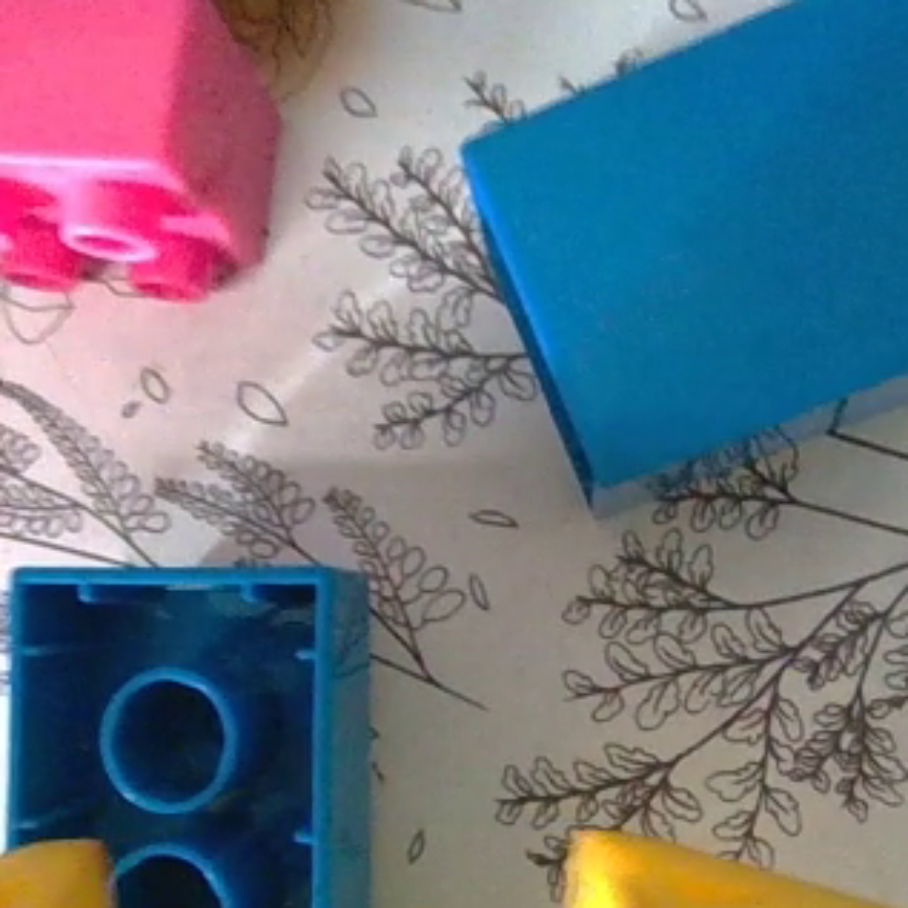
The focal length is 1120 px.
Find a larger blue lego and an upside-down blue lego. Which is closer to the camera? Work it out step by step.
Larger blue lego: at (780, 224), depth ≈ 8.7 cm
Upside-down blue lego: at (193, 829), depth ≈ 10.8 cm
Depths: 8.7 < 10.8
Closer: larger blue lego
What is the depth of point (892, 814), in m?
0.109
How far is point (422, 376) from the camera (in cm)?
12.4
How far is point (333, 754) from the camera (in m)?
0.103
